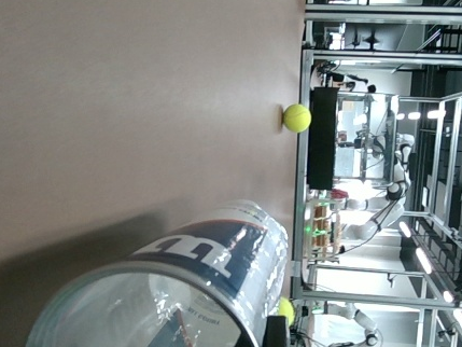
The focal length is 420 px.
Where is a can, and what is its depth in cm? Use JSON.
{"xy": [200, 288], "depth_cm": 14.1}
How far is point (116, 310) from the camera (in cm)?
18.3
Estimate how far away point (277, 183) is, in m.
0.96
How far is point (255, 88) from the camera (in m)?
0.64
